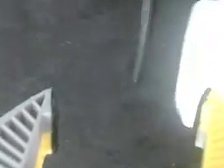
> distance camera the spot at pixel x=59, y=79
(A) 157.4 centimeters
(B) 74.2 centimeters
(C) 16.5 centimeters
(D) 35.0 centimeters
(C)
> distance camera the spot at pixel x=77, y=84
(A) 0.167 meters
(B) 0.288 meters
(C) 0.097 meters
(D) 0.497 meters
(A)
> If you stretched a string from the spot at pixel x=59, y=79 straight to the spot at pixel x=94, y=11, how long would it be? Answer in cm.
3.3 centimeters
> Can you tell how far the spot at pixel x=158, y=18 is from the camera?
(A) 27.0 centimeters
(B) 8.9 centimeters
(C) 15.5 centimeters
(C)
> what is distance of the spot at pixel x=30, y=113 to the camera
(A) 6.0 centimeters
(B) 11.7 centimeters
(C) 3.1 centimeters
(B)
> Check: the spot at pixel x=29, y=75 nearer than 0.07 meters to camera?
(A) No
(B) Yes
(A)
